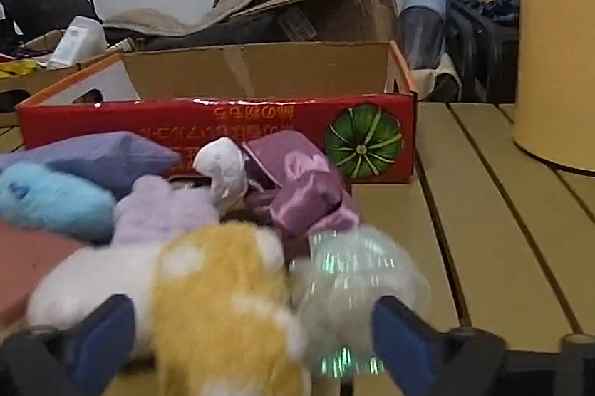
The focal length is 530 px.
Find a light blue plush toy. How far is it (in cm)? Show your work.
Position in the image: (33, 194)
Edges: (47, 230), (60, 172)
Span in the image = √((60 - 47)² + (230 - 172)²) = 59 px
Real span ≈ 3.5 cm
Depth = focal length × real span / span in the image = 530 × 3.5 / 59 = 31.4 cm
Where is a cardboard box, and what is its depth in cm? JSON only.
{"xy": [323, 75], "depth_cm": 58.8}
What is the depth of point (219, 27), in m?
0.663
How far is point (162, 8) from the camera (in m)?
1.162
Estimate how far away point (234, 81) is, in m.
0.608
